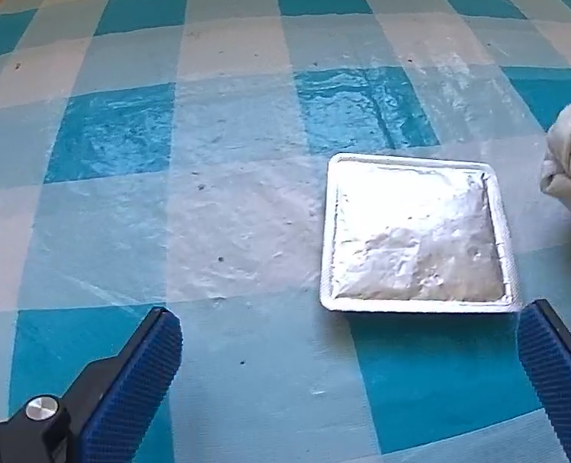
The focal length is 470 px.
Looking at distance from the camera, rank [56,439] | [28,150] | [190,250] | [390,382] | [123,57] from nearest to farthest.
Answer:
[56,439], [390,382], [190,250], [28,150], [123,57]

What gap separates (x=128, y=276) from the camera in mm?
152

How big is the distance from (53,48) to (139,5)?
62 mm

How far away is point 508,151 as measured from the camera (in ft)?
0.605

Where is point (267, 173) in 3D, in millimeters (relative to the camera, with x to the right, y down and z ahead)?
(-7, -22, 178)

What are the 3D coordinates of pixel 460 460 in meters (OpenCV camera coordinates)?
(0.047, 0.066, 0.115)

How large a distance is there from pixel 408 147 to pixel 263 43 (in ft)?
0.329

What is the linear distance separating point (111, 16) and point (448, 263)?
0.796 feet

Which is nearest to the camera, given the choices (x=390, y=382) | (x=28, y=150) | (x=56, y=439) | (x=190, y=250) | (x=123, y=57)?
(x=56, y=439)

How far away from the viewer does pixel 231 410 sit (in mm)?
127

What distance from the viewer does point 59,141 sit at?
191mm

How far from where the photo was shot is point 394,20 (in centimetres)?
24.8

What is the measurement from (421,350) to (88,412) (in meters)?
0.097

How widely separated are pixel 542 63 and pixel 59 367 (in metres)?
0.277

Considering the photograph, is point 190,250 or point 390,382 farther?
point 190,250

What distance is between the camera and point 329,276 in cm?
14.2

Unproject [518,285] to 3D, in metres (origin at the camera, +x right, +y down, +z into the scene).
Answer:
(0.079, 0.020, 0.146)

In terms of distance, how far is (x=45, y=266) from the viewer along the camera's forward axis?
0.504 ft

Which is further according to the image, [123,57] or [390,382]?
[123,57]

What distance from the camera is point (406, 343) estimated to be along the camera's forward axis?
13.7 cm

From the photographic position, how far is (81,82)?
21.5 cm

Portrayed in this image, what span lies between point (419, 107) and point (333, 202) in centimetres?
7.7

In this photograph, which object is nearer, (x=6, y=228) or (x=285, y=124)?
(x=6, y=228)
